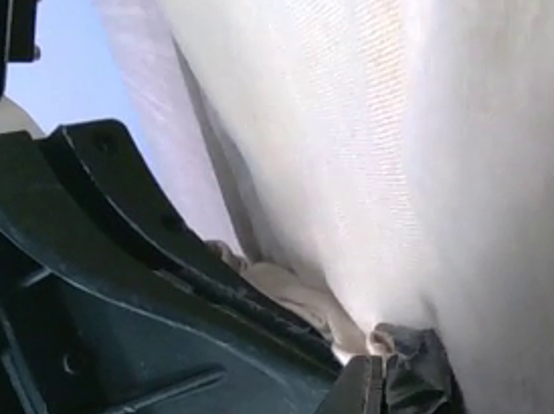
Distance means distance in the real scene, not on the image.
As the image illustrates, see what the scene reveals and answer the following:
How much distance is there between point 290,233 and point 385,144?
0.08 m

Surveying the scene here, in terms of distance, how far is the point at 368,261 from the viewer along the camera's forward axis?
0.15m

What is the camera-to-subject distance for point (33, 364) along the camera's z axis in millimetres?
202

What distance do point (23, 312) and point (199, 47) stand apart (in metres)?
0.08

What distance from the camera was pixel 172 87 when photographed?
1.293 ft

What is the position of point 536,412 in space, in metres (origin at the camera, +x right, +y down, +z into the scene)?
(0.031, 0.024, 0.089)

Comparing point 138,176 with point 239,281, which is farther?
point 138,176

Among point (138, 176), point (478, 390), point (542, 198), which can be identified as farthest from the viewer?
point (138, 176)

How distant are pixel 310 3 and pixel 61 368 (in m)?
0.12

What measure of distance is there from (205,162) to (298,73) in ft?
0.74

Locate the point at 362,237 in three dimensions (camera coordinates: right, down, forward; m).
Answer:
(0.017, 0.006, 0.151)

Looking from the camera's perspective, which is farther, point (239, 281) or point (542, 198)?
point (239, 281)

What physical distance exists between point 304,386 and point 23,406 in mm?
83

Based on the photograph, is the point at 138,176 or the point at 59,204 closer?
the point at 59,204

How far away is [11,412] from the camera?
0.21 meters

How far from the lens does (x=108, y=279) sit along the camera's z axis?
0.19 m

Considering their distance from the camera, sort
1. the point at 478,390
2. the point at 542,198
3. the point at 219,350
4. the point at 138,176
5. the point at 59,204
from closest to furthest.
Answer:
the point at 542,198, the point at 478,390, the point at 219,350, the point at 59,204, the point at 138,176

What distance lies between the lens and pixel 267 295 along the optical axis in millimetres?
201

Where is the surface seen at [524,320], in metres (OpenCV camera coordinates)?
(0.028, 0.013, 0.086)

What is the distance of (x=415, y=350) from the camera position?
13.4 centimetres

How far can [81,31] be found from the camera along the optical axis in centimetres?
73.5

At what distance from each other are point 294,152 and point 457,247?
0.08 m

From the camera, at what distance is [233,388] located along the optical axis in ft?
0.60
